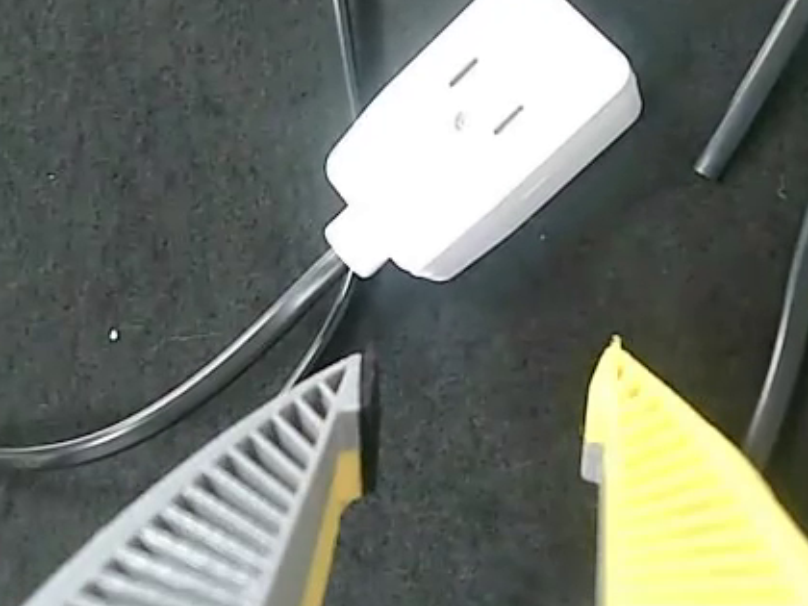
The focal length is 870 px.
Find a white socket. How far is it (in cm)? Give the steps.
Position in the image: (483, 122)
Opposite edges: (349, 266), (591, 23)
Size in pixels = √((591 - 349)² + (266 - 23)²) = 343 px
Physical size ≈ 5.6 cm
Depth = focal length × physical size / size in pixels = 870 × 5.6 / 343 = 14.2 cm
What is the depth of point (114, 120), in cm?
19.9
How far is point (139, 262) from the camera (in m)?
0.188
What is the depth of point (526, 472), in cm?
14.7
